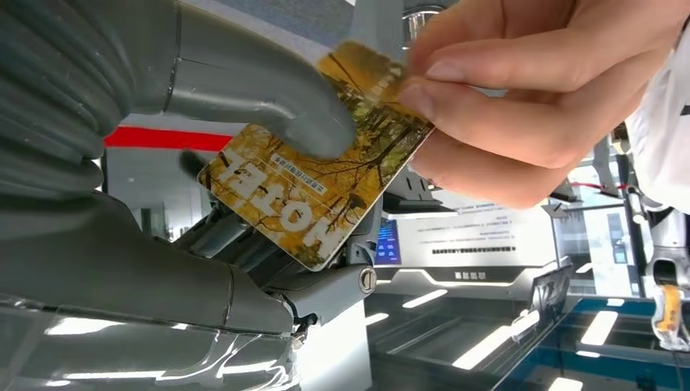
Input: For this image, determine the depth of the spot at pixel column 403, row 209.
[A] 219.6 centimeters [B] 116.8 centimeters [C] 62.2 centimeters
Output: [B] 116.8 centimeters
Input: What's the depth to the spot at pixel column 670, row 278?
[A] 79.3 centimeters [B] 126.8 centimeters
Output: [B] 126.8 centimeters
Input: What distance separates the spot at pixel column 394, row 211 from the spot at pixel column 403, row 209?
[A] 3.4 centimeters [B] 1.0 centimeters [C] 1.8 centimeters [D] 6.3 centimeters
Output: [D] 6.3 centimeters
